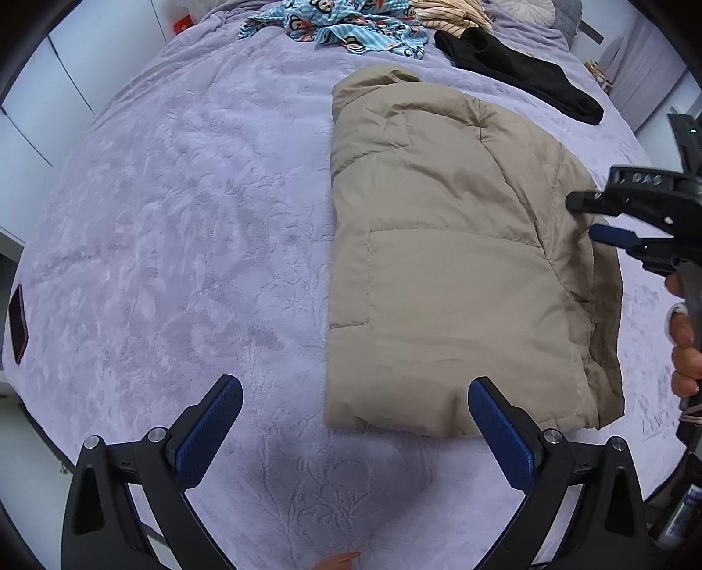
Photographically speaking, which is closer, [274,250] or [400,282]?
[400,282]

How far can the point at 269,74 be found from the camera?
0.356 metres

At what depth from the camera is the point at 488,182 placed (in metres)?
0.159

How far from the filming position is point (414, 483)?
189mm

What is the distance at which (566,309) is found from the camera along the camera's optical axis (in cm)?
15.2

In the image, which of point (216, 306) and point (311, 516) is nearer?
point (311, 516)

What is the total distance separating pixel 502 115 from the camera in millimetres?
174

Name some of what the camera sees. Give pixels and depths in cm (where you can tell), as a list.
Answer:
- beige padded jacket (447, 262): 15.2 cm
- blue monkey-print garment (351, 26)
- lilac bedspread (175, 219): 26.4 cm
- black garment (518, 74)

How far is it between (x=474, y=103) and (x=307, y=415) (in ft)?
1.029

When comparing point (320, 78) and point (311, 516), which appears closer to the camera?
point (311, 516)

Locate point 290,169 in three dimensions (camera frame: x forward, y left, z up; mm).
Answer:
(285, 73, 150)

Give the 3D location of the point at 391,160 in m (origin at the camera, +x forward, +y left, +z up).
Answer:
(0.169, -0.026, 0.096)

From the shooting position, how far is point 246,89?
0.342 meters

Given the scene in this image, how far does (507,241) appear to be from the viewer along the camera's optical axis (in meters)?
0.157

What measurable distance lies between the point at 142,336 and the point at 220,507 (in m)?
0.182

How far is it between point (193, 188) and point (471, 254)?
316mm

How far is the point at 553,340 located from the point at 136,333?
362mm

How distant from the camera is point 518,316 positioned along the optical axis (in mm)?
141
